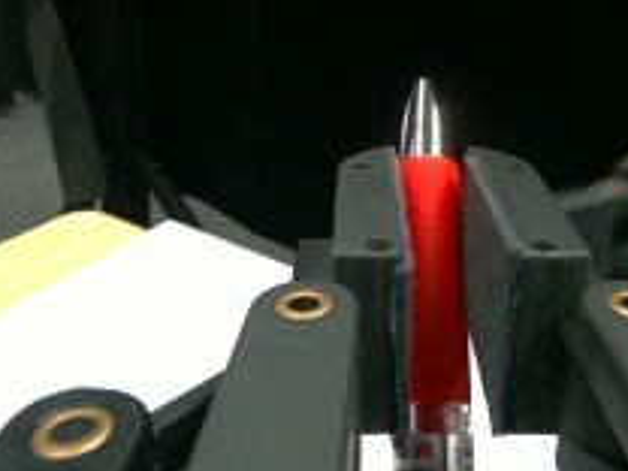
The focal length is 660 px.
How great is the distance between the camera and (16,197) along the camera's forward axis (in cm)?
191.8

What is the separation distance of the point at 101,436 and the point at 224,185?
129.3cm

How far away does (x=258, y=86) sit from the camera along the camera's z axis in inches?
46.91

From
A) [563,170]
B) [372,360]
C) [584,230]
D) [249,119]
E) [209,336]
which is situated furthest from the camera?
[249,119]

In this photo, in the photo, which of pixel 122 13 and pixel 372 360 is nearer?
pixel 372 360

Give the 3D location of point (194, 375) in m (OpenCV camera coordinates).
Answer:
(-0.067, 0.081, 0.384)

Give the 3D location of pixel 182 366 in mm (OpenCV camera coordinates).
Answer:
(-75, 76, 391)

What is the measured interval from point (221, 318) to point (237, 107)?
86.6 centimetres

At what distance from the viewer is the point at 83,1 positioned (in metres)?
1.309

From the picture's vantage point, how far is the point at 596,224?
0.142 meters

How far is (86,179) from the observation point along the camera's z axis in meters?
1.469

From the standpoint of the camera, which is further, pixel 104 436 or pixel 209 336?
pixel 209 336

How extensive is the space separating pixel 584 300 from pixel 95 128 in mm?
1459

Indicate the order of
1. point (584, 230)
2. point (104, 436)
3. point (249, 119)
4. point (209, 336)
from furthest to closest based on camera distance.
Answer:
1. point (249, 119)
2. point (209, 336)
3. point (584, 230)
4. point (104, 436)

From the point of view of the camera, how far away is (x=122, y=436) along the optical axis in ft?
0.206

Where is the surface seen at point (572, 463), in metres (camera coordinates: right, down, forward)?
(0.032, 0.028, 0.078)

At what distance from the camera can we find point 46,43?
1.378 metres

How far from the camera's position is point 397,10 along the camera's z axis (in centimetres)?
96.8

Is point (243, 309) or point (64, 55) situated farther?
point (64, 55)

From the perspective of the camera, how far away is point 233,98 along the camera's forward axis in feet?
4.063

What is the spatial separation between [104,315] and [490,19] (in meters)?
0.687

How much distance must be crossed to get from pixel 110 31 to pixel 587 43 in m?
0.887
